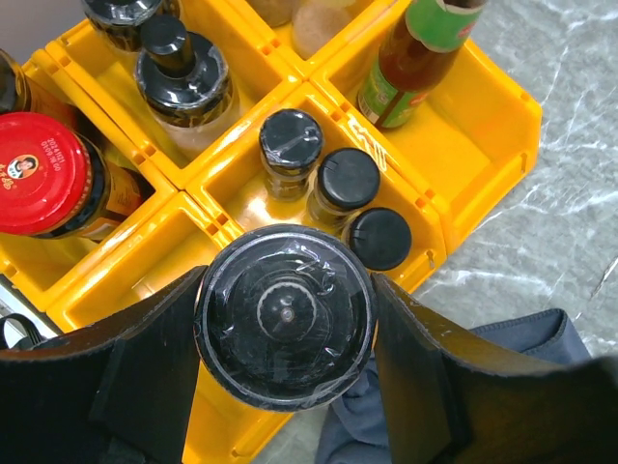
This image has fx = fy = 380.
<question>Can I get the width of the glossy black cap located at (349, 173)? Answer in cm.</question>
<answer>4.0 centimeters</answer>
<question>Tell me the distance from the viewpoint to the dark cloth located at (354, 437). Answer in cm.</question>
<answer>30.2 centimeters</answer>
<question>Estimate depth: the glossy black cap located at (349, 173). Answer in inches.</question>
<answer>9.6 inches</answer>
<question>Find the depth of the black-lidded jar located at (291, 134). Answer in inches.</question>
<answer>9.4 inches</answer>
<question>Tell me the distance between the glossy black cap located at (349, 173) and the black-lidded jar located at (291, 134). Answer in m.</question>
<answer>0.044 meters</answer>
